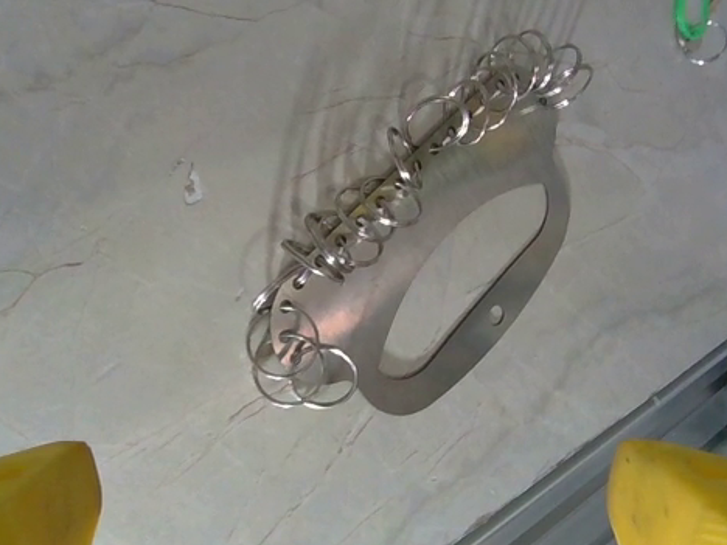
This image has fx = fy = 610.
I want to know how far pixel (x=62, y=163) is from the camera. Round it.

0.16m

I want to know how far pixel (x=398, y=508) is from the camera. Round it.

0.23m

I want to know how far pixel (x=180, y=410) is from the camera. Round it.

0.18m

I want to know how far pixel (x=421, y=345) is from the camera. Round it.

0.23m

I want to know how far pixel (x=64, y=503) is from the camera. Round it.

0.09m

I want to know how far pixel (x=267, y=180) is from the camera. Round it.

0.19m

